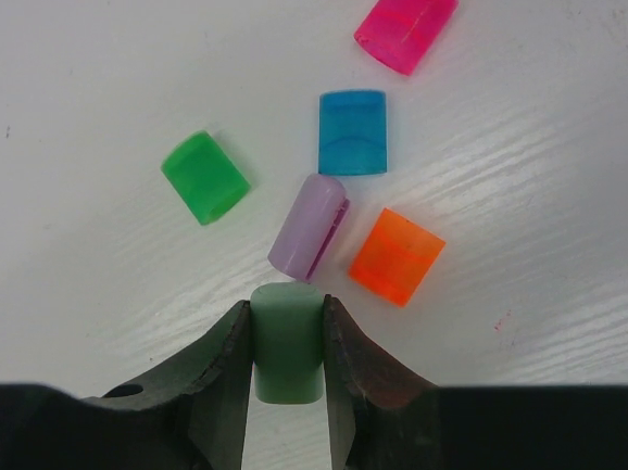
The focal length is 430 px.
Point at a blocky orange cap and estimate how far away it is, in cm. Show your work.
Location: (397, 255)
Edge pixels: (375, 292), (415, 225)
Apparent span = √((415 − 375)² + (292 − 225)²) = 78 px
True span ≈ 2.9 cm
Distance from the camera = focal length × true span / apparent span = 430 × 2.9 / 78 = 16.0 cm
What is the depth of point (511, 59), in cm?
16.2
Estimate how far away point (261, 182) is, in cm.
18.2
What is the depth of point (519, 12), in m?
0.161
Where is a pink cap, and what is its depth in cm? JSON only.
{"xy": [406, 20], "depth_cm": 15.7}
